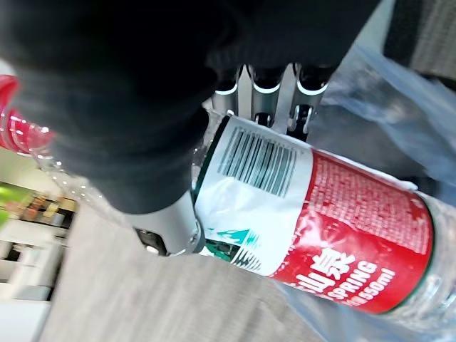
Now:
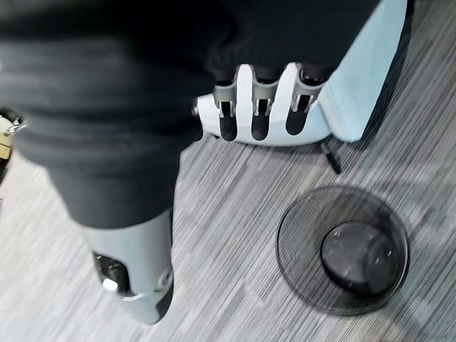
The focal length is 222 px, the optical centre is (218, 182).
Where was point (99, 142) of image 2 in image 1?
on the gripper
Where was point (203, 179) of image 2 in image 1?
hidden
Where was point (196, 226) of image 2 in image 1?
hidden
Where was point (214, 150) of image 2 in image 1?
hidden
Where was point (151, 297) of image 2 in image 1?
on the gripper
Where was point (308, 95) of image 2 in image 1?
on the gripper
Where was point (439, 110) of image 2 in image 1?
out of view
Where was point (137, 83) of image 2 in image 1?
on the gripper
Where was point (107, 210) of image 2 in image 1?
on the gripper
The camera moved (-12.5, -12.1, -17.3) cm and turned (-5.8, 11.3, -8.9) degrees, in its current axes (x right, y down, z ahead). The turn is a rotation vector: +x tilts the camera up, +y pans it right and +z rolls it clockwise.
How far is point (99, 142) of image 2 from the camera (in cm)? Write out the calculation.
Match in image 1: it moves with the camera, so can't triangulate
Depth by eye ≈ 4.7 cm
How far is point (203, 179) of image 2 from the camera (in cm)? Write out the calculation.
Match in image 1: hidden, so can't triangulate
Depth by eye ≈ 95.7 cm
